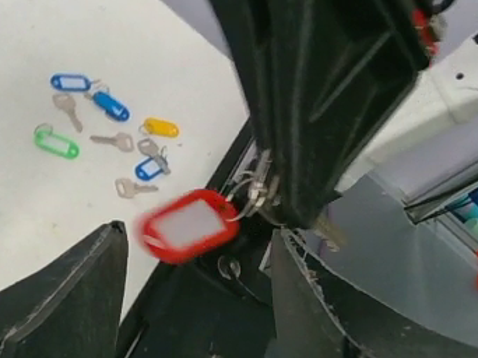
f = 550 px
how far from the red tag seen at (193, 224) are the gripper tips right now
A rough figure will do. 5 centimeters
